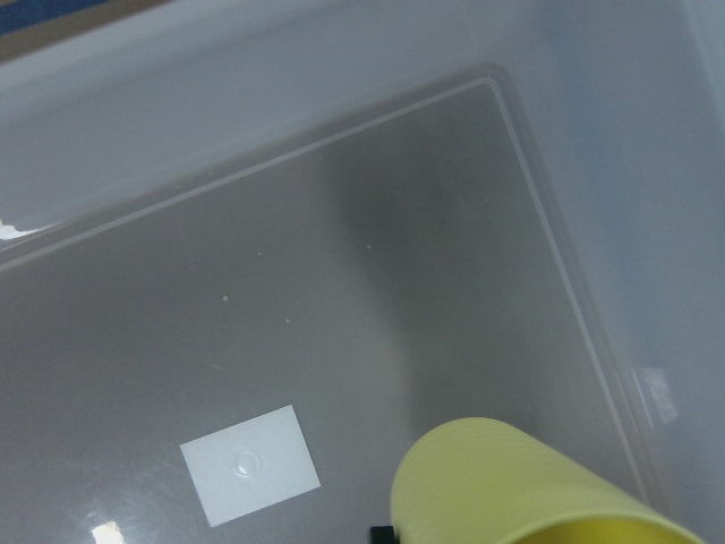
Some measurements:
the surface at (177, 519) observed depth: 202 millimeters
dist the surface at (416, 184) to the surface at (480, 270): 42 millimeters
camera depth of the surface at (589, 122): 210 millimeters
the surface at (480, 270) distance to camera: 208 millimeters
